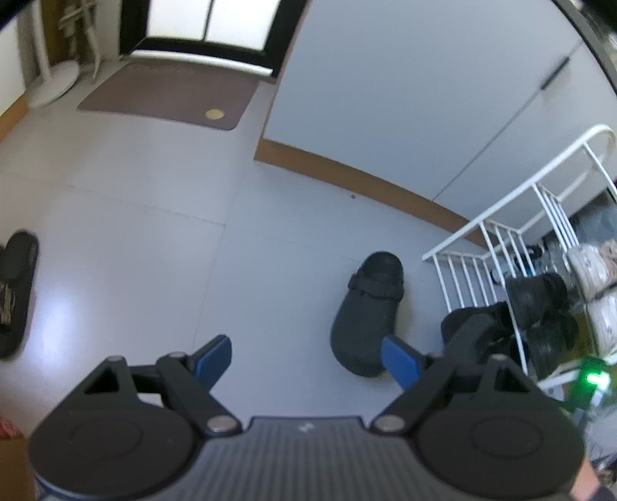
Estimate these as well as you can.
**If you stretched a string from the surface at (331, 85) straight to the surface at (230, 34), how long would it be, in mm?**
Between the surface at (331, 85) and the surface at (230, 34), the distance is 572 millimeters.

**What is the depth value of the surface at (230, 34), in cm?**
The surface at (230, 34) has a depth from the camera of 66.5 centimeters.

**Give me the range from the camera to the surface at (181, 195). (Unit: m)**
The estimated depth of the surface at (181, 195) from the camera is 0.532 meters.

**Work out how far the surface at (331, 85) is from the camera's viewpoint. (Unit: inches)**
The surface at (331, 85) has a depth from the camera of 17.4 inches.

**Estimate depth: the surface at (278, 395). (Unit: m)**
The distance between the lens and the surface at (278, 395) is 0.441 meters.

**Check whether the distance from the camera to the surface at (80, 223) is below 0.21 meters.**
no

